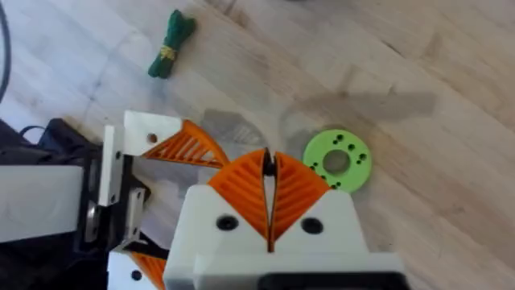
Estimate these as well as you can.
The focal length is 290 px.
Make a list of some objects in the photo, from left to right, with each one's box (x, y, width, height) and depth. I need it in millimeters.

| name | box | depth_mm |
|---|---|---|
| green string bundle | [148, 10, 48, 69] | 408 |
| green plastic ring | [303, 129, 69, 64] | 391 |

